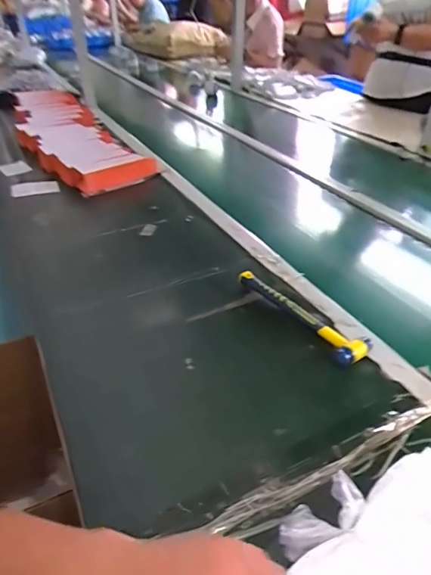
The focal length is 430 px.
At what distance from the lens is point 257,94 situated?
1985 mm

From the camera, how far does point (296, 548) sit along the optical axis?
0.372m

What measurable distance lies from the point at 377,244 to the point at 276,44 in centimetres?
126.6

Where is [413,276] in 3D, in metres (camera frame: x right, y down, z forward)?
(0.961, -0.053, 2.086)

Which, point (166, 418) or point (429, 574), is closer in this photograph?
point (429, 574)

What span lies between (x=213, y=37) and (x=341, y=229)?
144.5cm

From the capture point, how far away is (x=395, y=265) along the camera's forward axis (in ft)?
6.818

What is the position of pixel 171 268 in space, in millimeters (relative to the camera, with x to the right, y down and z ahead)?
(-80, -35, 779)

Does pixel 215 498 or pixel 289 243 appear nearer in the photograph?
pixel 215 498

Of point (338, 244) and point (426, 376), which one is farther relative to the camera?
point (338, 244)

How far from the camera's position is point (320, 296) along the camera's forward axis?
720 mm

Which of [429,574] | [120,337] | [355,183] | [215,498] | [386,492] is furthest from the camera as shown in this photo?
[355,183]

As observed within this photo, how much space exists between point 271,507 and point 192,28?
267.8 cm

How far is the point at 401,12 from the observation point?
5.128ft

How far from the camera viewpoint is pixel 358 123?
177.1 cm

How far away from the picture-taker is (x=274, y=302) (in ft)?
2.252

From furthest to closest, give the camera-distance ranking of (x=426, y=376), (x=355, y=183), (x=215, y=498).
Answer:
(x=355, y=183), (x=426, y=376), (x=215, y=498)

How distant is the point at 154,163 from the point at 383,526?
97.1 centimetres

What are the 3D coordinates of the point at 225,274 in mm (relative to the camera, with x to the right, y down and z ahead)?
(18, -24, 778)

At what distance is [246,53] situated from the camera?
2.051m

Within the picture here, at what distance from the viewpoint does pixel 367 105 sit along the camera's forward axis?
5.845ft

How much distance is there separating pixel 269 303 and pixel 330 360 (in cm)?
14.6

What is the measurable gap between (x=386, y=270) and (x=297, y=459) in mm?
1825
